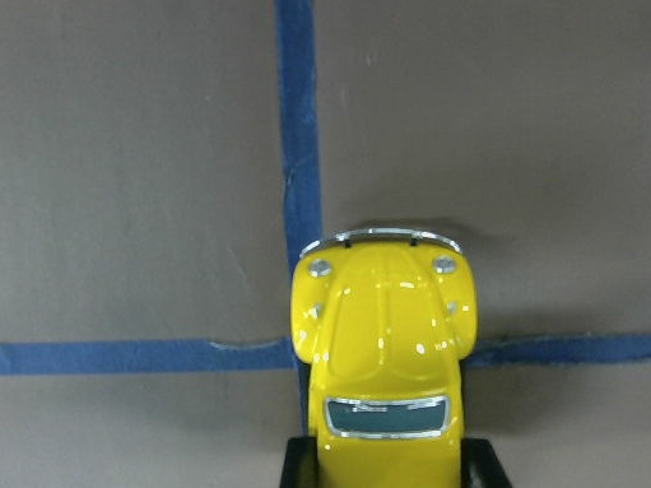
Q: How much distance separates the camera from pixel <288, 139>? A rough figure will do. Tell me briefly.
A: That's 163 mm.
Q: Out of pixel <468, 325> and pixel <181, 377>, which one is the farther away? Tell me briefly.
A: That would be pixel <181, 377>.
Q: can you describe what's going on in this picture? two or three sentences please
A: a shiny yellow toy car, shaped like an old beetle, is at the bottom of the view between two dark gripper fingers. below it is a plain grayish-brown surface. strips of blue tape cross on that surface, partly hidden by the car.
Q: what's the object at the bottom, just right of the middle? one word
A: car
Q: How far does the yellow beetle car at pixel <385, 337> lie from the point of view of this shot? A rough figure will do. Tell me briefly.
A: 136 mm, roughly.
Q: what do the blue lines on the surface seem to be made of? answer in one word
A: tape
